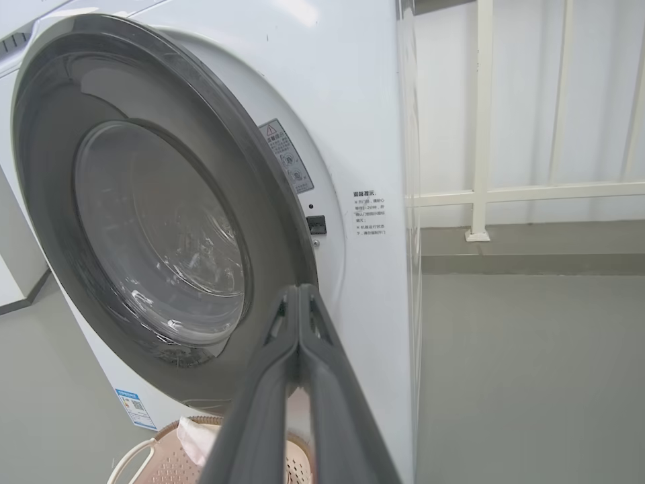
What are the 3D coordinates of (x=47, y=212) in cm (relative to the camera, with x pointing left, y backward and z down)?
(38.1, -41.9, -4.2)

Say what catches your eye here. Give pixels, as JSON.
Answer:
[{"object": "latch", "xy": [317, 225]}]

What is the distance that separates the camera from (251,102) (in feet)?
1.150

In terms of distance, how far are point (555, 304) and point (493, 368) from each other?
0.340 meters

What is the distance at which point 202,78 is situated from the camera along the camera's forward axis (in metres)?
0.248

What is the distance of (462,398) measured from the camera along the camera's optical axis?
0.690 metres

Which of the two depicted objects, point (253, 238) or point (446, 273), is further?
point (446, 273)

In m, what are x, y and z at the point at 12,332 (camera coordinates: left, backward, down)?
(1.388, -1.283, 0.399)

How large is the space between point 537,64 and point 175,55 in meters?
1.153

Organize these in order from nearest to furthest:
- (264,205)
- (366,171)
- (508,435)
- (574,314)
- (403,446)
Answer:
(264,205) < (366,171) < (403,446) < (508,435) < (574,314)

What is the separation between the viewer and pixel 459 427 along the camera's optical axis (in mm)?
627

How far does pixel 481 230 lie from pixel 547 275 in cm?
24.7

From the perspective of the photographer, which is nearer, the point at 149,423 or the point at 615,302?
the point at 149,423

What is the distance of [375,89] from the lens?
305 millimetres

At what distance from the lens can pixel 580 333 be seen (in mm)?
829

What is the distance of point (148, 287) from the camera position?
489 millimetres

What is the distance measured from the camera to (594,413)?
2.031 ft

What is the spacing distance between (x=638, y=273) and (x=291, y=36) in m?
1.215
